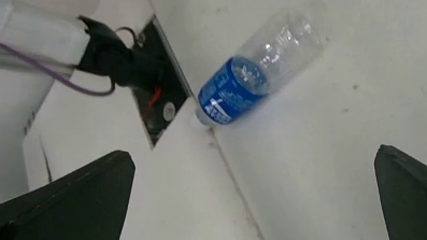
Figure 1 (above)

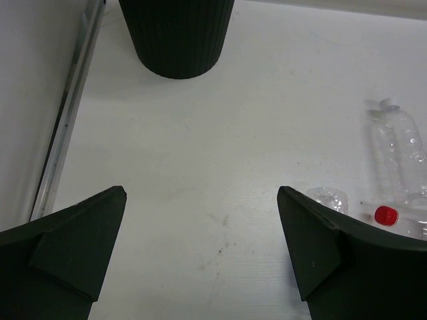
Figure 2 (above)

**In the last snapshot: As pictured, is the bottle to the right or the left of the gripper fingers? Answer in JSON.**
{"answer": "right"}

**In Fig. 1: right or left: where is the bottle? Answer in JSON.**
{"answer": "right"}

